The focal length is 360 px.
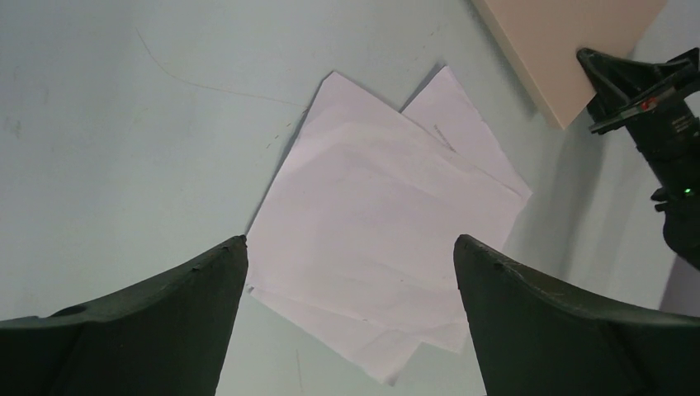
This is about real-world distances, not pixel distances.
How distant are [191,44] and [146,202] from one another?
0.130 meters

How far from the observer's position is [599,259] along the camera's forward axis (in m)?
0.548

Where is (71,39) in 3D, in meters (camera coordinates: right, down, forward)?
(-0.196, -0.111, 0.245)

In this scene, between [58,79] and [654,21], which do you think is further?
[654,21]

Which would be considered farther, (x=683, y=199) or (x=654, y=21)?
(x=654, y=21)

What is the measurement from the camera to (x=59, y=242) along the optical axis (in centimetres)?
26.3

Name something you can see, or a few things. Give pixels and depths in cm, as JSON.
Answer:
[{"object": "folder", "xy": [561, 42], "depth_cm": 39.6}, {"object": "files", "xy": [388, 223], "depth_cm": 37.6}]

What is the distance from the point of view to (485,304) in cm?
11.4

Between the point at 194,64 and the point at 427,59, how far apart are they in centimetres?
22.1

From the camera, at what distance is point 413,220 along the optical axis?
1.272ft

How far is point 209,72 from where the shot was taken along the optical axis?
28.4 centimetres

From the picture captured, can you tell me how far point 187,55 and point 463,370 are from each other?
475 mm

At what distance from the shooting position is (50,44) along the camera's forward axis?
242 millimetres

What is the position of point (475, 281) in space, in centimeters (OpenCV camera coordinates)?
(4.3, 2.9, 12.4)

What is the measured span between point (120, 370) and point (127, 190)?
0.811 feet

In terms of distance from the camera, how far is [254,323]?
1.104 ft

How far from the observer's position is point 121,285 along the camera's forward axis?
28.5 centimetres

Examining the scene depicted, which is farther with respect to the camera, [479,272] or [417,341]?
[417,341]
